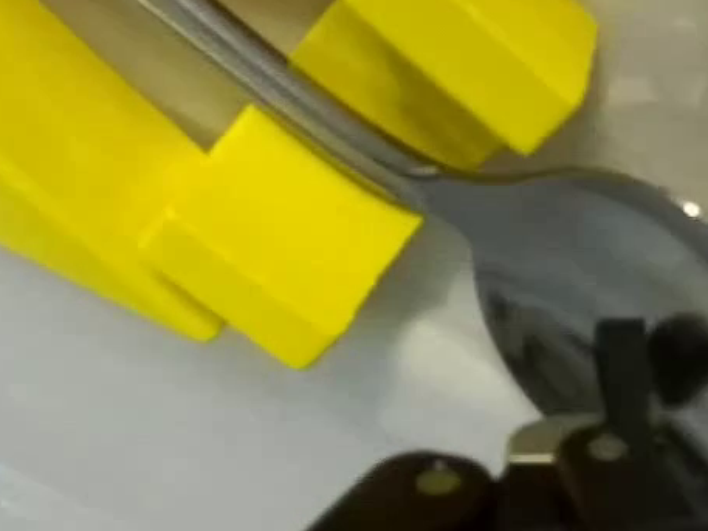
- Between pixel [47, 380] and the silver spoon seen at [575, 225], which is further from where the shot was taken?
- pixel [47, 380]
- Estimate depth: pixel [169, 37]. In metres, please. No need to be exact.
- It's roughly 0.18 metres from the lens.
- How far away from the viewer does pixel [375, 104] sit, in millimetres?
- It's roughly 163 millimetres from the lens.
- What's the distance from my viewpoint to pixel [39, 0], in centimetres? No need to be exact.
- Depth: 18 centimetres.
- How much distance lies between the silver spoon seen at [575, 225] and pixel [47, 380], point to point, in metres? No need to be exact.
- Around 0.13 metres, point to point.
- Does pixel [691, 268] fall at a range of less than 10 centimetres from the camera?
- no
